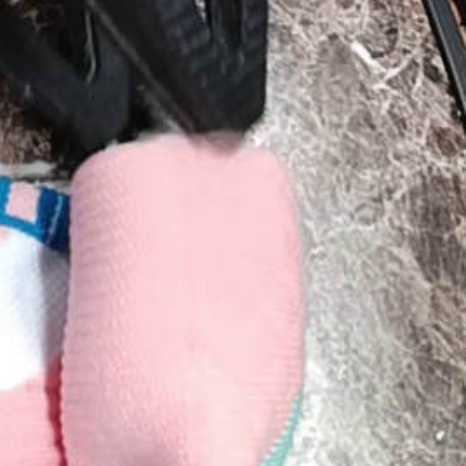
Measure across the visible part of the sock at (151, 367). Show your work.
Physical span: about 3.7 cm
Edge pixels: (63, 367), (301, 367)
Span in the image = 301 - 63 = 238 px
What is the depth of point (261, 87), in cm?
10.3
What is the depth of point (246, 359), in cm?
8.5
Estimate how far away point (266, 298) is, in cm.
9.1
